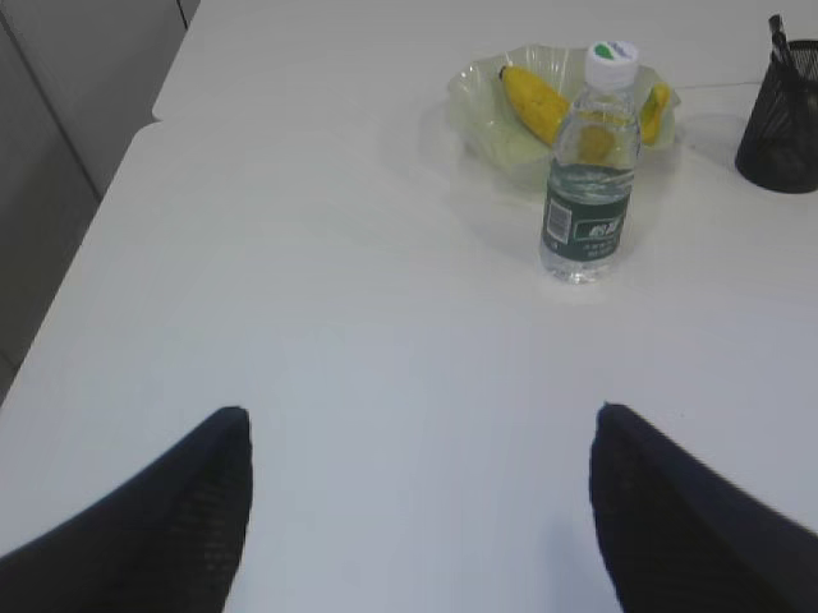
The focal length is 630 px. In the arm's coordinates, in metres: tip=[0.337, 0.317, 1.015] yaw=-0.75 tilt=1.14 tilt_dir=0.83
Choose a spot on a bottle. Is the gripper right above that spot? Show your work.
Bottle: pixel (588, 167)
Spot straight below the gripper: below the picture
Gap right in the picture ≈ 0.116 m
Gap up in the picture ≈ 0.295 m
Picture right, in the arm's axes = (cos(yaw), sin(yaw)) = (cos(-0.75), sin(-0.75)) = (0.732, -0.682)
Picture up, in the arm's axes = (-sin(yaw), cos(yaw)) = (0.682, 0.732)
Move = gap right × picture right + gap up × picture up = 0.116 × (0.732, -0.682) + 0.295 × (0.682, 0.732) = (0.286, 0.137) m
New position = tip + move = (0.337, 0.317) + (0.286, 0.137) = (0.623, 0.454) m
Length of the move = √(0.286² + 0.137²) = 0.317 m
Lined up (within 0.02 m)? 0.317 ≥ 0.02, so no
